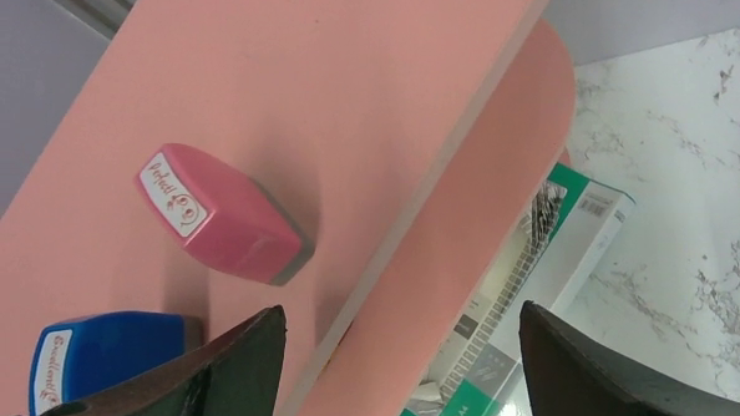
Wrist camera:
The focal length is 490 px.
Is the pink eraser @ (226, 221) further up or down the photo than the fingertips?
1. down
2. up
2
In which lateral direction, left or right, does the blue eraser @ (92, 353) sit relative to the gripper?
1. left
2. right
1
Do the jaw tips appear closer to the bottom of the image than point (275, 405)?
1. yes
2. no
2
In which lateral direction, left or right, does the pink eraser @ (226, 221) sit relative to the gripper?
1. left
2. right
1
